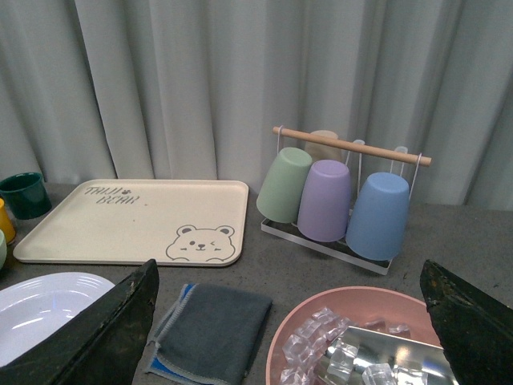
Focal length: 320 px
relative position of the plate at pixel [40, 310] wrt fingertips in gripper coords
A rough figure will do.
Answer: 12 in left; 11 in down; 8 in forward
